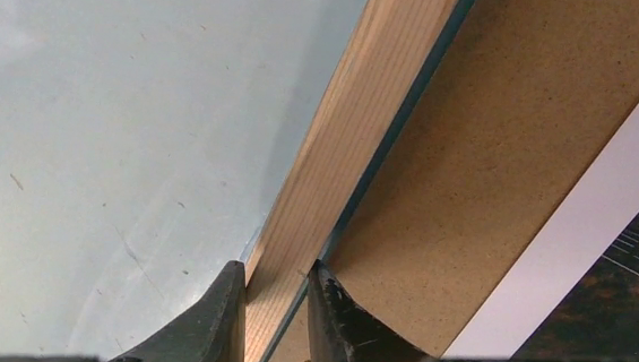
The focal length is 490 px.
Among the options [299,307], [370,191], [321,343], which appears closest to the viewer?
[321,343]

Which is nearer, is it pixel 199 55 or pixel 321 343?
pixel 321 343

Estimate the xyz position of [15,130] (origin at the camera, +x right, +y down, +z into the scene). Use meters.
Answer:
(-0.112, -0.019, 0.171)

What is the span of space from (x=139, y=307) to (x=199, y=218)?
0.171ft

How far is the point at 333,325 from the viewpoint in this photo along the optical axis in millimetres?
95

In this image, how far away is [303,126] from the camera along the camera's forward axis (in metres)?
0.143

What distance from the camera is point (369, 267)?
0.471 ft

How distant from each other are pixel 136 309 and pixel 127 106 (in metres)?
0.081

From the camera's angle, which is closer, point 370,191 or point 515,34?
point 515,34

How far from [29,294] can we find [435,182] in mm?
178

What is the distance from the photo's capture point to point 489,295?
5.46 inches

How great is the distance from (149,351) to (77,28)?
0.117m

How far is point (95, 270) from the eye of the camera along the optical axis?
184 mm

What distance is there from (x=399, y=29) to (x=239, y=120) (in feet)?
0.196

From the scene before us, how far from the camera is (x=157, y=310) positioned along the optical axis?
183mm

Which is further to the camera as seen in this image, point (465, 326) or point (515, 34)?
point (465, 326)

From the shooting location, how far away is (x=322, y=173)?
0.399ft

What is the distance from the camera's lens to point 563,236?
0.420 ft

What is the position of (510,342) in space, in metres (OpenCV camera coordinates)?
(0.055, 0.047, 0.143)

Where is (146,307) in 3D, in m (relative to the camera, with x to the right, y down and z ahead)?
(-0.068, 0.050, 0.183)

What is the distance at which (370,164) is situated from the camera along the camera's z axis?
0.129 m

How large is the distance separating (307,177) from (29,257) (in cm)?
14.0

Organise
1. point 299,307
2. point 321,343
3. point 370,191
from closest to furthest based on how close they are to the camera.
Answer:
point 321,343 < point 370,191 < point 299,307
